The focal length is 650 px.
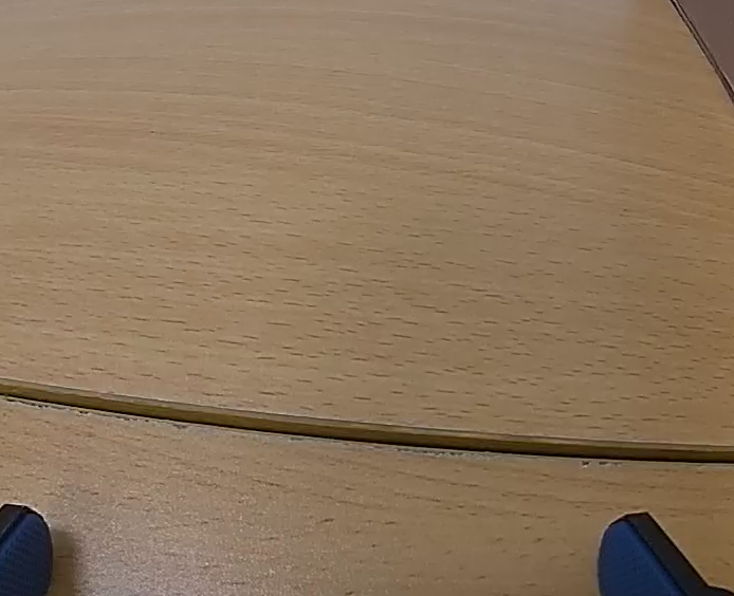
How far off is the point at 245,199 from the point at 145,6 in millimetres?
126

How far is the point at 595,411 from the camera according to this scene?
0.424 ft

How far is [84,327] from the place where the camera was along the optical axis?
0.135 meters

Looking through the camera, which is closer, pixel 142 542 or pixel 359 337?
pixel 142 542

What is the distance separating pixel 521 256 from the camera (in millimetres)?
155

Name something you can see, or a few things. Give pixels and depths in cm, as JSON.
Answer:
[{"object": "bare wooden bench", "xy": [213, 140], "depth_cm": 17.6}]

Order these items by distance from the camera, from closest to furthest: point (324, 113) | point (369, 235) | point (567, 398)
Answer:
point (567, 398)
point (369, 235)
point (324, 113)

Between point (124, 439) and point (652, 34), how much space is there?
0.249 meters

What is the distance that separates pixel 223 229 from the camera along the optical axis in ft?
0.506

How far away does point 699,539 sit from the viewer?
11.2cm

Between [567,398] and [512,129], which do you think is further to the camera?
[512,129]

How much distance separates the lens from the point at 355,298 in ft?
0.471

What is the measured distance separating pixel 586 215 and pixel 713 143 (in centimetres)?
7.3

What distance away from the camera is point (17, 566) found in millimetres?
88

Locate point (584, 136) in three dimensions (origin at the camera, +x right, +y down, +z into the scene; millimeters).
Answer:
(67, -49, 188)

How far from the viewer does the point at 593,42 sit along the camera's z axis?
22.8 cm

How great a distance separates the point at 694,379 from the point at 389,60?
137mm

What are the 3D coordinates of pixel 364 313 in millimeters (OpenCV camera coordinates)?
(-1, 3, 141)
